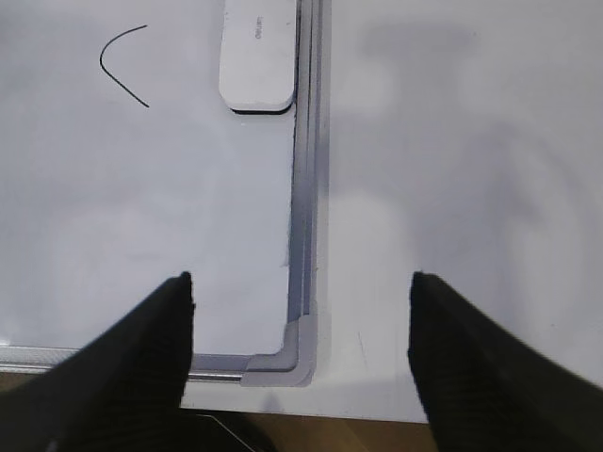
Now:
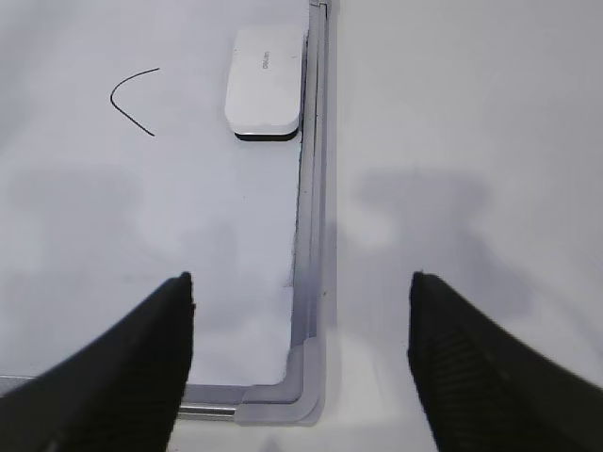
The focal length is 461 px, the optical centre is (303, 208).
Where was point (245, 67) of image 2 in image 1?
[237, 35]
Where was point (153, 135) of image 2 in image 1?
[147, 106]
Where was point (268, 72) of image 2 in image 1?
[260, 43]
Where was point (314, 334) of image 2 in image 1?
[307, 311]
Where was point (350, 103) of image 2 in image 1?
[343, 69]
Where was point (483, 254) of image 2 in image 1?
[460, 234]
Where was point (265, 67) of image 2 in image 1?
[258, 36]
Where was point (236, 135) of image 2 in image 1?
[231, 109]
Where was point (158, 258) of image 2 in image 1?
[164, 238]
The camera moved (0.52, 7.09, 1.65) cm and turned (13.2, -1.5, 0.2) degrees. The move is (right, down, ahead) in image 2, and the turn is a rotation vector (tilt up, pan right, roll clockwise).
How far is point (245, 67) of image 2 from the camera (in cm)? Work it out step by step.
Match in image 1: (237, 35)
Lens distortion: small
Corrected for the turn = (237, 35) rotated by (-13.2, 1.5, -0.2) degrees = (252, 149)
Parallax in y = 149 - 67 = 82 px
Pixels from centre = 149 - 208 = -59 px
Depth = (focal length · move down - pixels from centre · move ahead) / parallax = (461 · 7.09 - (-59) · 1.65) / 82 = (3268.49 - (-97.35)) / 82 = 3365.84 / 82 = 41.0 cm
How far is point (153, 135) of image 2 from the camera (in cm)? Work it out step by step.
Match in image 1: (147, 106)
Lens distortion: small
Corrected for the turn = (147, 106) rotated by (-13.2, 1.5, -0.2) degrees = (164, 215)
Parallax in y = 215 - 135 = 80 px
Pixels from centre = 215 - 208 = 7 px
Depth = (focal length · move down - pixels from centre · move ahead) / parallax = (461 · 7.09 - 7 · 1.65) / 80 = (3268.49 - 11.55) / 80 = 3256.94 / 80 = 40.7 cm
